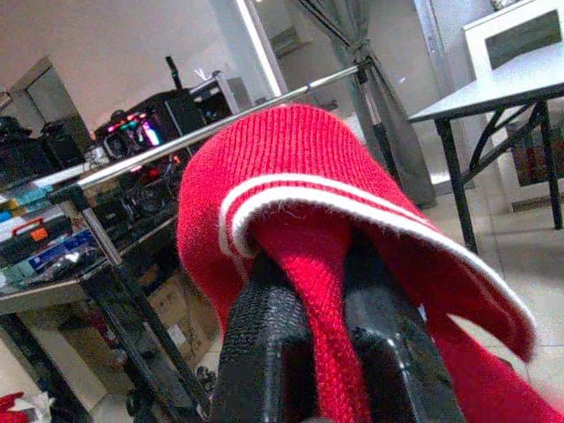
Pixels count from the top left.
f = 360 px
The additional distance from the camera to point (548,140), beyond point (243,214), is 44.7 inches.
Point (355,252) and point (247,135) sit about 1.4 inches from each other.
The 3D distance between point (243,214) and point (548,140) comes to 58.0 inches.
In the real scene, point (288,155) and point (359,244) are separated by 0.9 inches, point to point.
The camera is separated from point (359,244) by 2.9 inches.
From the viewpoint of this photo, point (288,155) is 2.9 inches away.
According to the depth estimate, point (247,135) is 3.2 inches from the camera.
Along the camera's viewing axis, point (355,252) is 2.8 inches out.
